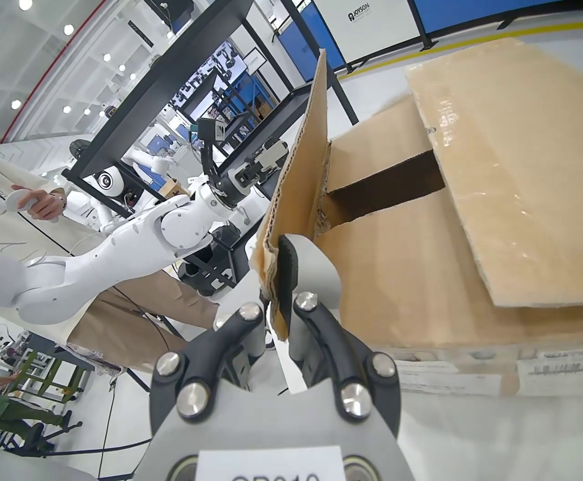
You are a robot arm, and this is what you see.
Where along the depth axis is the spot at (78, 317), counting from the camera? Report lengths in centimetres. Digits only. 62
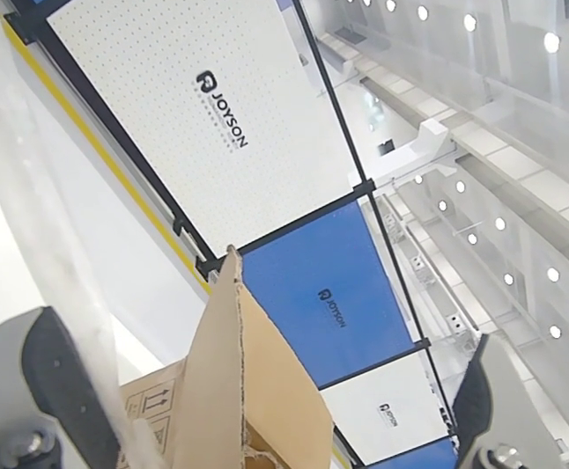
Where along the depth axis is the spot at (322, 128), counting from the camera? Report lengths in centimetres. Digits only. 232
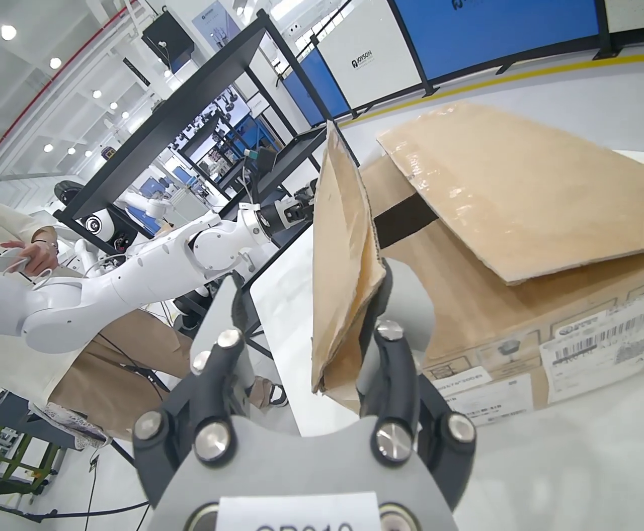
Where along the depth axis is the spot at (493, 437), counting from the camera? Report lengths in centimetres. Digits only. 21
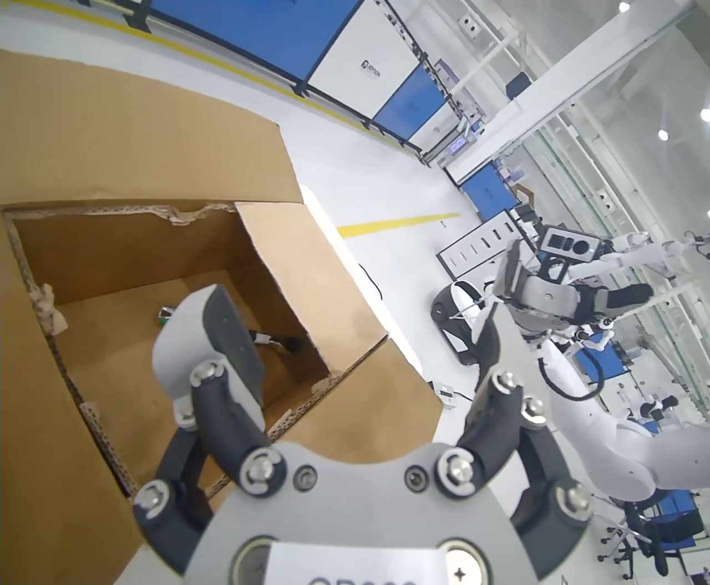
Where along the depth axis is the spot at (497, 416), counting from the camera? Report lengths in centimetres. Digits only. 7
